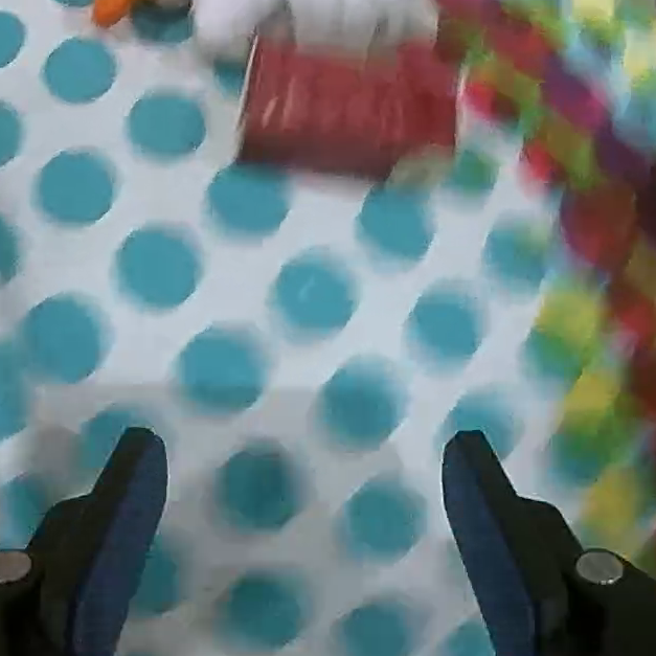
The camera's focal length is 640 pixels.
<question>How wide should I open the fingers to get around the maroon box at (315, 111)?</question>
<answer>Roughly 3.5 cm.</answer>
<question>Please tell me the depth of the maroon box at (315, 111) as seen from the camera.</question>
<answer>Roughly 17.0 cm.</answer>
